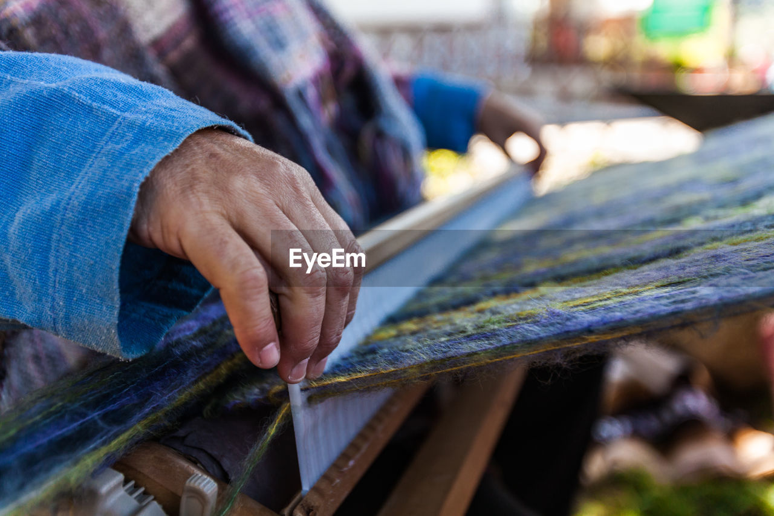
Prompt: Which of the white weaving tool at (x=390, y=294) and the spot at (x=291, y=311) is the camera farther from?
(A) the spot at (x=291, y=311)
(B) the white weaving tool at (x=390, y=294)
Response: B

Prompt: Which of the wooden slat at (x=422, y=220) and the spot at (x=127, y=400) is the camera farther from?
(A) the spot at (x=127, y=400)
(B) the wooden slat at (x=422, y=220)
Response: B

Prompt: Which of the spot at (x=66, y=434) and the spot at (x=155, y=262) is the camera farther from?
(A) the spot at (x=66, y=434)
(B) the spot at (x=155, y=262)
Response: B

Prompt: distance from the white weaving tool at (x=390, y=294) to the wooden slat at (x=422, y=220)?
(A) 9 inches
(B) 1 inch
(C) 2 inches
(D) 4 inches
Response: D

